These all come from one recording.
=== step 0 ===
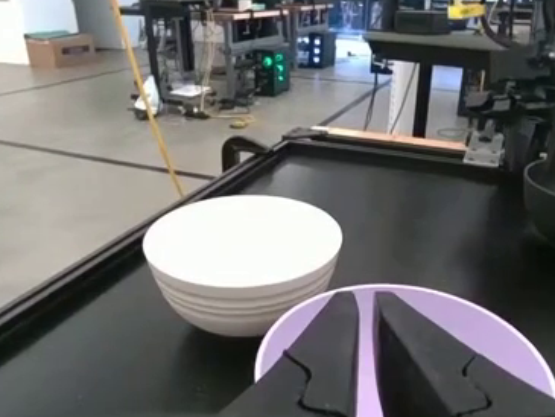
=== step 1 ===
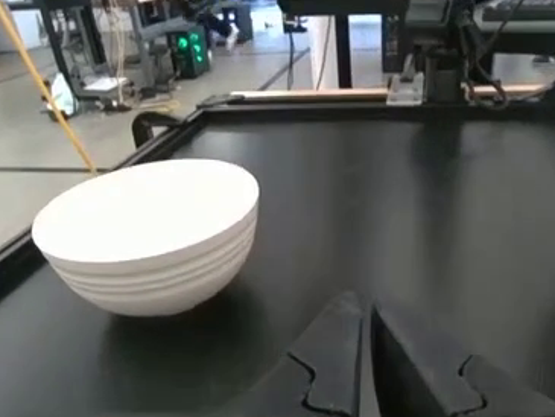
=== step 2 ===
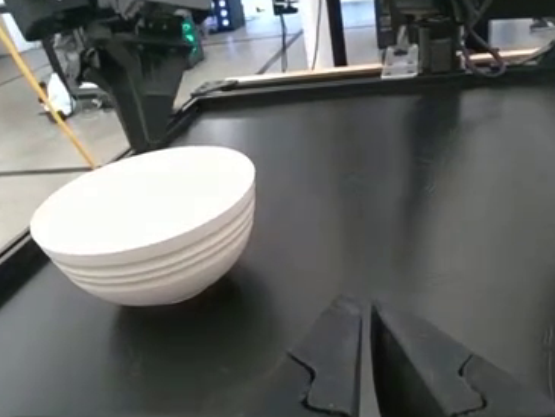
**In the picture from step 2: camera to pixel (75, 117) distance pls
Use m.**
Relative to the camera, pixel (75, 117) sits at a depth of 4.37 meters.

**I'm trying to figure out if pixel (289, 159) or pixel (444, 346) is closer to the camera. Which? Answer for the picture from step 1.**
Between pixel (289, 159) and pixel (444, 346), the lens is nearest to pixel (444, 346).

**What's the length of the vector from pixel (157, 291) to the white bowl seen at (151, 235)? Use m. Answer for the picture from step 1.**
Going straight from pixel (157, 291) to the white bowl seen at (151, 235) covers 0.11 meters.

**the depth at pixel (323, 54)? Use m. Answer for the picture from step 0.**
Pixel (323, 54) has a depth from the camera of 5.92 meters.

